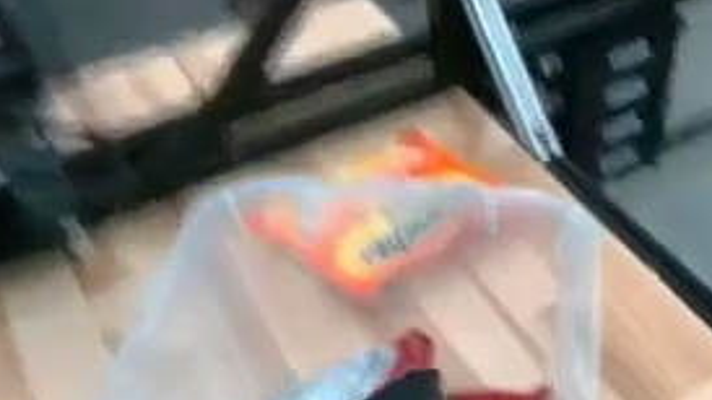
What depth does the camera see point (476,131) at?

~25.8 in

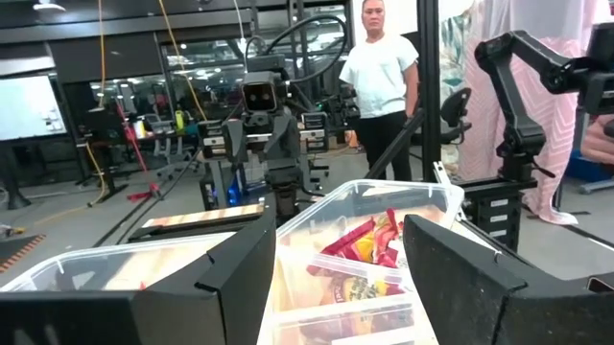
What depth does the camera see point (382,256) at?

~13.2 in

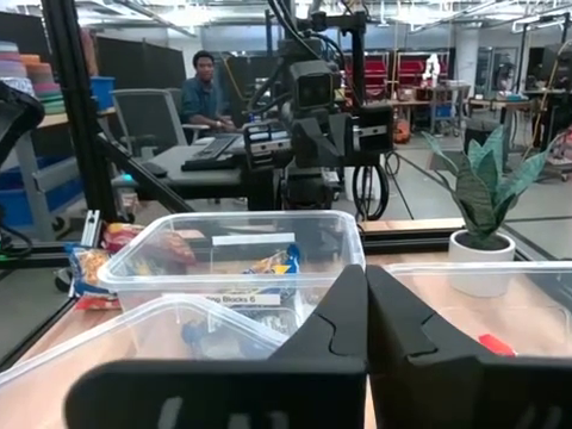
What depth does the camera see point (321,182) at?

~26.2 in

